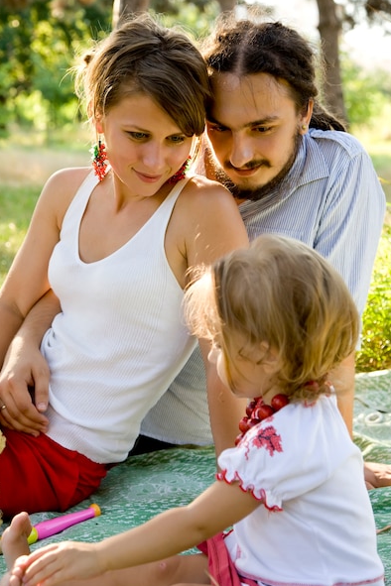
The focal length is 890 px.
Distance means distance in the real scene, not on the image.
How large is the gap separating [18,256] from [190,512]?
1351mm

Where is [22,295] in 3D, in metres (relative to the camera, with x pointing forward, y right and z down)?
(2.79, -0.55, 0.01)

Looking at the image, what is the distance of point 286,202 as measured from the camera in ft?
9.15

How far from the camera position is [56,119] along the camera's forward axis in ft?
81.8

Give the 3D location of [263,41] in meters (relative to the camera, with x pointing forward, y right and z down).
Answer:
(2.63, 0.20, -0.75)

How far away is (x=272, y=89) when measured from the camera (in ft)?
8.43

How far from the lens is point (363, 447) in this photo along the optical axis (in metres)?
3.20

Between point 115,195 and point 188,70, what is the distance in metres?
0.46

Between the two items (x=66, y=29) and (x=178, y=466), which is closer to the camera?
(x=178, y=466)

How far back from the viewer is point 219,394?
95.1 inches

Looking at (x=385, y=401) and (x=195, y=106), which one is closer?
(x=195, y=106)

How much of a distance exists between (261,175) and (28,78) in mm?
18459

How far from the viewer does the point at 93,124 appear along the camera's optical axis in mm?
2565

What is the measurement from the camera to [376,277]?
4702mm

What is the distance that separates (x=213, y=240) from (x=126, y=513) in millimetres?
827

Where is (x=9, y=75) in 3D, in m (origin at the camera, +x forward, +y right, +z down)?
(19.85, -4.16, -4.86)

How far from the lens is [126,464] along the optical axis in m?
3.01

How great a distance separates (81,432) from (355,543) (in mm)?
1040

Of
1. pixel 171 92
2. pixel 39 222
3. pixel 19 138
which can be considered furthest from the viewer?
pixel 19 138

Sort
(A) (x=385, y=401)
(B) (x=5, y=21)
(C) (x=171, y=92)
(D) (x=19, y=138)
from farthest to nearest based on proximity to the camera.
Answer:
(D) (x=19, y=138), (B) (x=5, y=21), (A) (x=385, y=401), (C) (x=171, y=92)

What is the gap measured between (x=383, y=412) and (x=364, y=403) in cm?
10

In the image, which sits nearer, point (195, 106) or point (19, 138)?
point (195, 106)

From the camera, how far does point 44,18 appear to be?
19.5 meters
